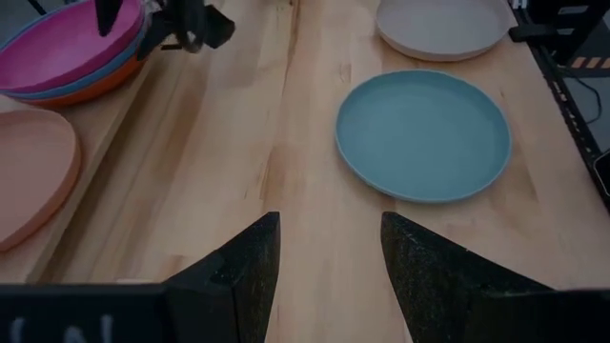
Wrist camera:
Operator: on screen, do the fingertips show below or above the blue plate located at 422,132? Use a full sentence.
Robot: In the picture, the fingertips are below the blue plate located at 422,132.
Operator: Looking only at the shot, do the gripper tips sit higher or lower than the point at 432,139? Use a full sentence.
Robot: The gripper tips are lower in the shot.
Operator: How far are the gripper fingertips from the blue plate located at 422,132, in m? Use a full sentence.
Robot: The blue plate located at 422,132 lies roughly 0.29 m from the fingertips.
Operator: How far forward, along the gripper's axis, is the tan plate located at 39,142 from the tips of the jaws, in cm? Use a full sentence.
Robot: Projected onto the approach axis, the distance from the fingertips to the tan plate located at 39,142 comes to 23 cm.
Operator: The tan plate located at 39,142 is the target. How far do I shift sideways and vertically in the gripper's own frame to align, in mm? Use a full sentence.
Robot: To center the tan plate located at 39,142 on the tool axis, the gripper moves 306 mm left and 26 mm down.
